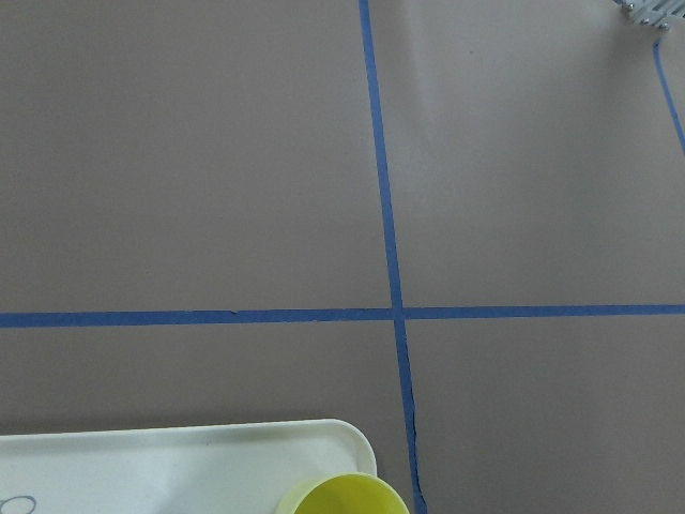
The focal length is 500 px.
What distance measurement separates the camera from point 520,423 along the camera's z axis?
1.355 feet

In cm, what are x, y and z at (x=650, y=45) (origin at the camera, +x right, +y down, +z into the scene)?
(39.0, -27.3, 62.9)

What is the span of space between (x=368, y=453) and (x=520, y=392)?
148 millimetres

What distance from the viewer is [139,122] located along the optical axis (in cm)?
39.6

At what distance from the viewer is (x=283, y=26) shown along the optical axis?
1.535 ft

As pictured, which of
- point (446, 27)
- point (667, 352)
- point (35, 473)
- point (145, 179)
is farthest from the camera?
point (446, 27)

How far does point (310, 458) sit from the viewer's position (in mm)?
355

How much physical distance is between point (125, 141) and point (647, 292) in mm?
503

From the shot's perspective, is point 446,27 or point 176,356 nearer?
point 176,356

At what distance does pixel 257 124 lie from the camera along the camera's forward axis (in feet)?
1.401

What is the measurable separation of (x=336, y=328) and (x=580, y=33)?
1.577ft

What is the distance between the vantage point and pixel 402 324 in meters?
0.409

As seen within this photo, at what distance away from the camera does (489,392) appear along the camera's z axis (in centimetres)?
41.4

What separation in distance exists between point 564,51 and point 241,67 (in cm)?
37.9

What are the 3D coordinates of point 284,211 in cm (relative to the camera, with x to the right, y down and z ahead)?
(-4.8, -4.0, 40.9)

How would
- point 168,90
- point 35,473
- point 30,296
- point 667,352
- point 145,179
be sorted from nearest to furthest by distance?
point 35,473 < point 30,296 < point 145,179 < point 168,90 < point 667,352

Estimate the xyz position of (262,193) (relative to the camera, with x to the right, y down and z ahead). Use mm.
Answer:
(-66, -55, 409)

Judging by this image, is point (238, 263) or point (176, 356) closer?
point (176, 356)

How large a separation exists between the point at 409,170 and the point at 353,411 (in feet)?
0.721

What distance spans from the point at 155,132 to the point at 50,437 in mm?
233

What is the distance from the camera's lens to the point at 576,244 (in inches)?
19.31

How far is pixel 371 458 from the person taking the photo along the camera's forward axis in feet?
1.178

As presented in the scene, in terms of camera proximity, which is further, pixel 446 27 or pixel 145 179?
pixel 446 27
